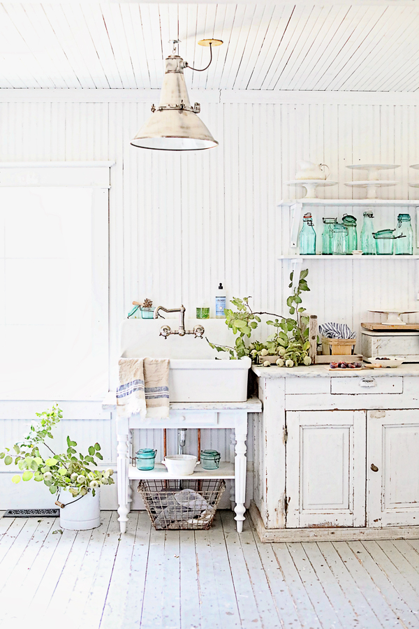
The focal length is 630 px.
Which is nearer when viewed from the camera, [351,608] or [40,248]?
[351,608]

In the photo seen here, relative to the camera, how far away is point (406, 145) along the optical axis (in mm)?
4047

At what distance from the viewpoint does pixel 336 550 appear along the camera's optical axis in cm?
331

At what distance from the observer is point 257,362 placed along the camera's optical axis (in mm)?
3744

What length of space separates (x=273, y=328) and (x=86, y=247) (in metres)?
1.30

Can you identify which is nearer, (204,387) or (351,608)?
(351,608)

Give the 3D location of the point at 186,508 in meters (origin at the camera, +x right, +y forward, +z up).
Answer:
(-0.14, 3.66, -1.13)

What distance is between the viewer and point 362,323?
3.96m

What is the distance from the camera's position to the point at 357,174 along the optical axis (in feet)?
13.1

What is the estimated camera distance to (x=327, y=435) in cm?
344

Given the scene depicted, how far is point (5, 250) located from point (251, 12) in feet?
6.91

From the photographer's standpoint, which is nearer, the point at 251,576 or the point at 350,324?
the point at 251,576

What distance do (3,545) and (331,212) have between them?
8.98 ft

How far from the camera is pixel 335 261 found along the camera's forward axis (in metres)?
4.02

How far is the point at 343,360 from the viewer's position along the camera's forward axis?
12.2ft

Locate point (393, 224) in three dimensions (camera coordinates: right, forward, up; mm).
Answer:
(1179, 4031, 575)

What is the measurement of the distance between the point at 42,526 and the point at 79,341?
113 centimetres

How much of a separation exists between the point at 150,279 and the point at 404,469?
1.88 meters

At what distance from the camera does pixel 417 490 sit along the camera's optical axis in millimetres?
3467

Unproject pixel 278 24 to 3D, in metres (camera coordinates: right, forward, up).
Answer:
(0.32, 2.93, 1.35)

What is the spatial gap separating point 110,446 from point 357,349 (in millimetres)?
1688
